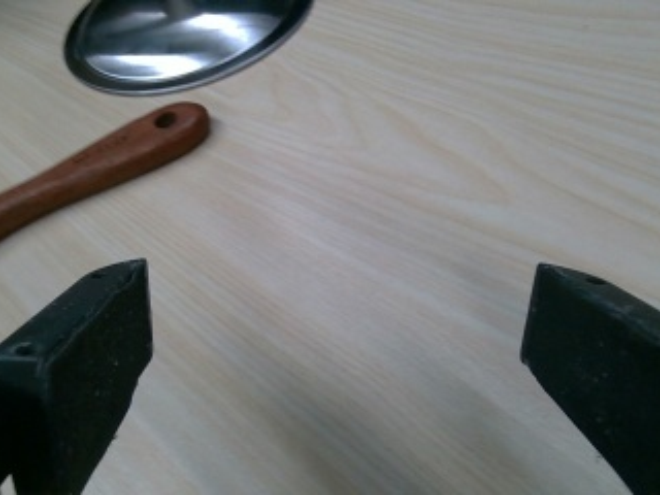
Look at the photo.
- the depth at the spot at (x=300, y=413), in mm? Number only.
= 127
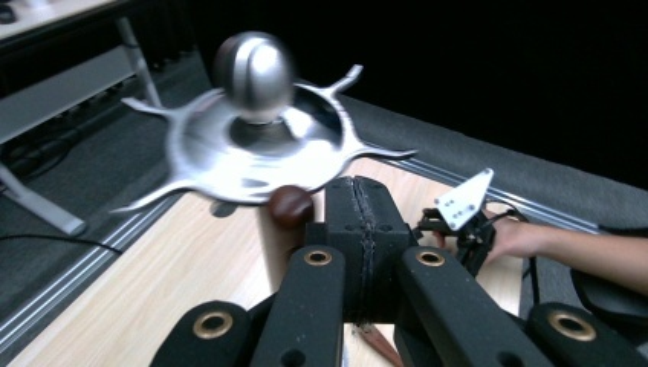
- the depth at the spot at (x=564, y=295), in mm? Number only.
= 1209
